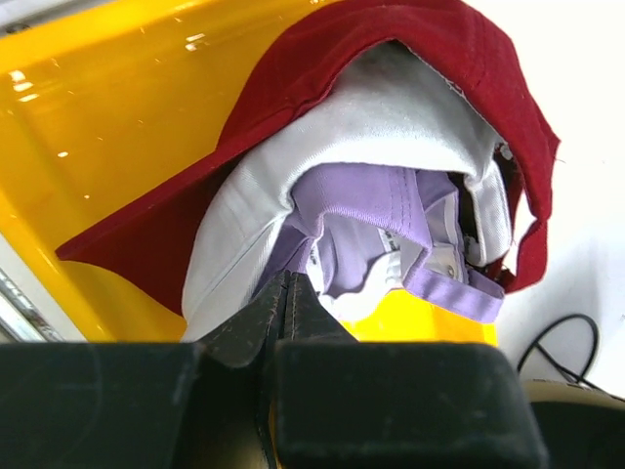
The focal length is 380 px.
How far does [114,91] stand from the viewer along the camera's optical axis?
0.215 metres

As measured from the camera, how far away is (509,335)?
0.424m

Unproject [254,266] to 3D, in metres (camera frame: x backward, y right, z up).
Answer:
(-0.137, -0.018, -0.010)

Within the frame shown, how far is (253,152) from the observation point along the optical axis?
5.28 inches

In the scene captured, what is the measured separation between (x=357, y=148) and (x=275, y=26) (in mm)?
155

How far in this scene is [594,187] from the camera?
39.7cm

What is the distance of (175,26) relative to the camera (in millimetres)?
211

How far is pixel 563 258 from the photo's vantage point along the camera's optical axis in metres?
0.416

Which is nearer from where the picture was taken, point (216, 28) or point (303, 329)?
point (303, 329)

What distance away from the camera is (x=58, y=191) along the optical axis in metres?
0.206

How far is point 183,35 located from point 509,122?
7.07 inches

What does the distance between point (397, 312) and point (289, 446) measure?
335mm

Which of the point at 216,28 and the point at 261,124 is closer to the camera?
the point at 261,124

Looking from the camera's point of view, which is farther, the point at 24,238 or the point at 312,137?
the point at 24,238

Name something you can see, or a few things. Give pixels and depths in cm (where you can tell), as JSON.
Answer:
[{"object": "white hat", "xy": [391, 117], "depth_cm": 12.8}, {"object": "purple hat", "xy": [361, 200], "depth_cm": 13.2}, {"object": "red hat", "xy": [294, 68]}]

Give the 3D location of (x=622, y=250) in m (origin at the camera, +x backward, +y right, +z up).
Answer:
(-0.453, 0.379, -0.015)

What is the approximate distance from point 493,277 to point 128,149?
0.217 m

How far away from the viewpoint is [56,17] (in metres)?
0.216
